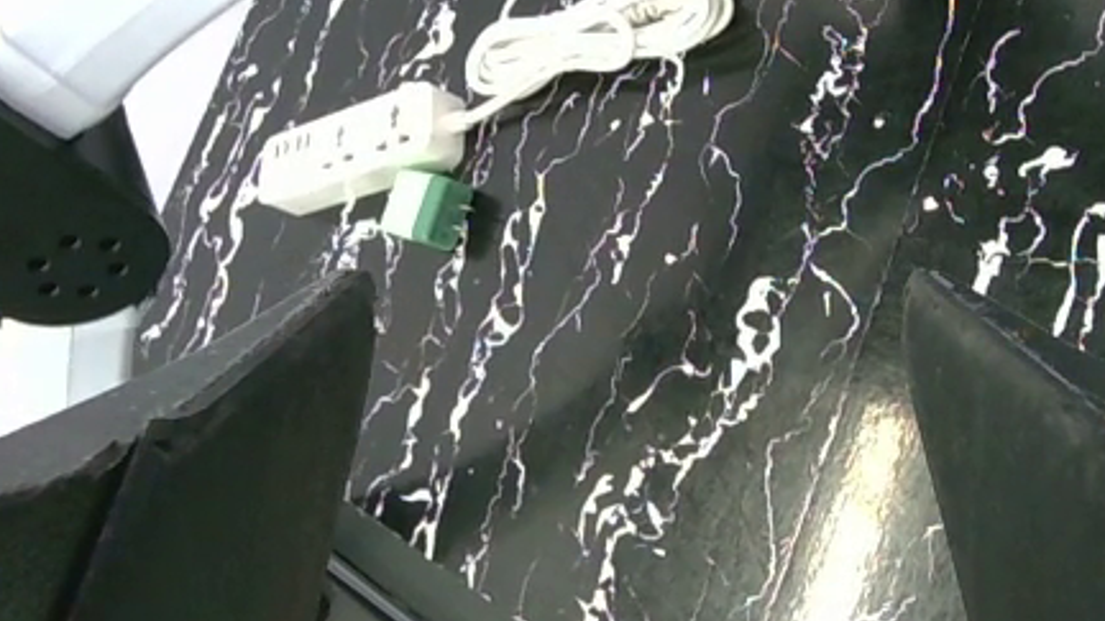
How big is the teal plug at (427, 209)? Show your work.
Real span ~ 4.7 cm
Endpoints: (390, 198), (463, 220)
Apparent span = sqrt((463 - 390)**2 + (220 - 198)**2) = 76 px
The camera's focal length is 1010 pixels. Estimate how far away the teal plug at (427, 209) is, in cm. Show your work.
Depth = focal length * real span / apparent span = 1010 * 4.7 / 76 = 62.5 cm
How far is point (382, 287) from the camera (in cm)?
62.7
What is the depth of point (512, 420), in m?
0.540
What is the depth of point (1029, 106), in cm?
44.0
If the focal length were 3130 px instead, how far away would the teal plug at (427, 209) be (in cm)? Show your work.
Depth = focal length * real span / apparent span = 3130 * 4.7 / 76 = 193.6 cm
